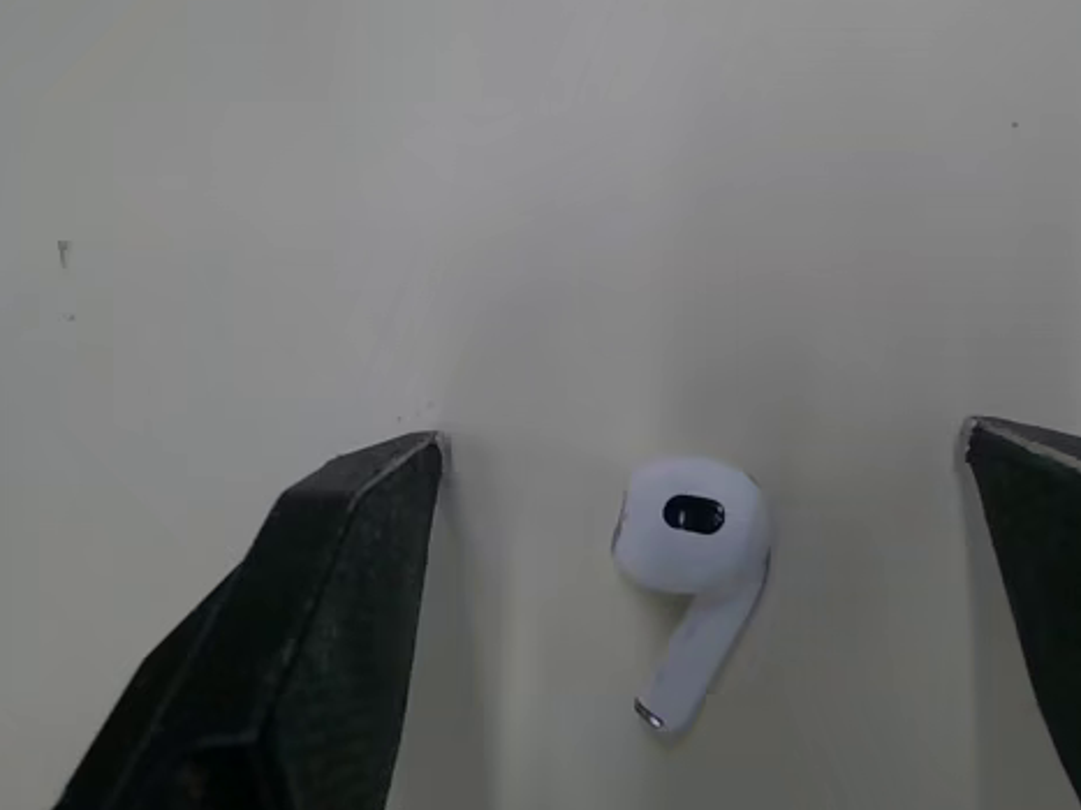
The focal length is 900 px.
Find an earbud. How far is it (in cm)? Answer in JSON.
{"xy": [695, 521], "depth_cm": 11.7}
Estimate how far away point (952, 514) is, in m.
0.122
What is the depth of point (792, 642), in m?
0.121
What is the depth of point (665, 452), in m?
0.123
